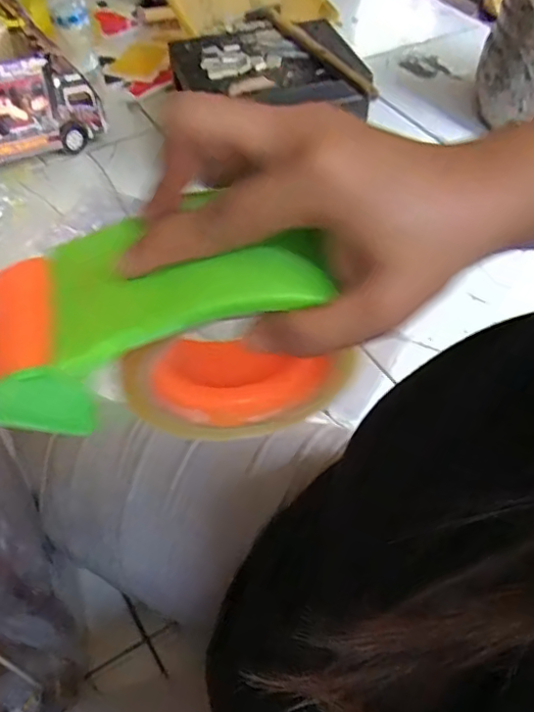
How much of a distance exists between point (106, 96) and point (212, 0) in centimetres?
28.7

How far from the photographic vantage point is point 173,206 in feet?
0.684

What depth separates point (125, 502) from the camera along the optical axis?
0.440m

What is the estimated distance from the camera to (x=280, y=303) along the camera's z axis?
201mm

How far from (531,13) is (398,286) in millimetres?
944

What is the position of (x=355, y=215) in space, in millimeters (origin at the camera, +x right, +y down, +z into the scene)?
(29, -44, 192)

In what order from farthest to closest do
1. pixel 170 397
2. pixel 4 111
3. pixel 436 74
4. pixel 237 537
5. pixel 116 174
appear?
pixel 436 74, pixel 116 174, pixel 4 111, pixel 237 537, pixel 170 397

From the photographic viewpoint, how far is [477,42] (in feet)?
4.325

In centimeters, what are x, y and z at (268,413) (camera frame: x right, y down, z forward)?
(0.1, 2.9, 26.9)

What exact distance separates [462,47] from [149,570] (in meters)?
1.311

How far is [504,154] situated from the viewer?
0.237 meters

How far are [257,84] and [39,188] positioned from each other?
1.266 ft

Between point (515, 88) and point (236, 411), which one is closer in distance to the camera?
point (236, 411)

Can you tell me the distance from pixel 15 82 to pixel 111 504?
723 mm

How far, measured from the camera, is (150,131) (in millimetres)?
1106

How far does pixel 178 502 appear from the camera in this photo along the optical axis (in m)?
0.430

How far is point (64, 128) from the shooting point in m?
0.989

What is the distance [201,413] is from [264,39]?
2.925 feet

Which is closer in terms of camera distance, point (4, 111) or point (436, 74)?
point (4, 111)

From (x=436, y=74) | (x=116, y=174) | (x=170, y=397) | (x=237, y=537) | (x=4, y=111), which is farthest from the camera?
(x=436, y=74)

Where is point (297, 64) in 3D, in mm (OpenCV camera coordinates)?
(47, -426, 922)

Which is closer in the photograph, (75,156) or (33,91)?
(33,91)

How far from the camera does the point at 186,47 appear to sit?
37.97 inches
